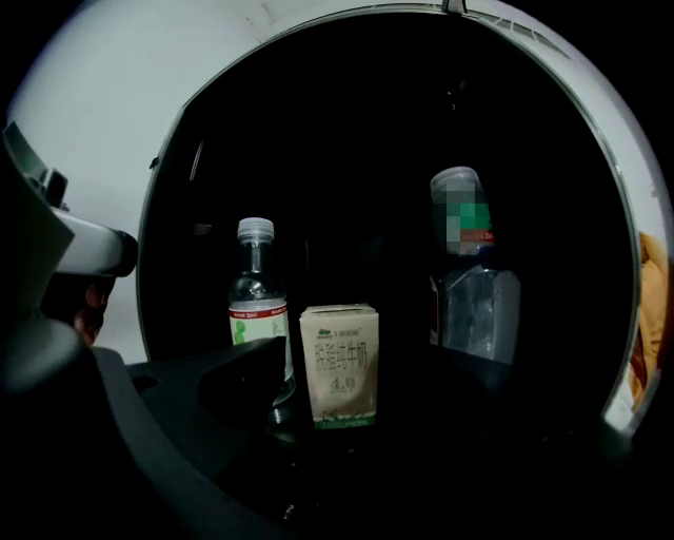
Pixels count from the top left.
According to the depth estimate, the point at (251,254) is 6 inches from the camera.
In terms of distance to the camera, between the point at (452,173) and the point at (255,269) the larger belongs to the point at (255,269).
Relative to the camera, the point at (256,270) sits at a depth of 6 inches.
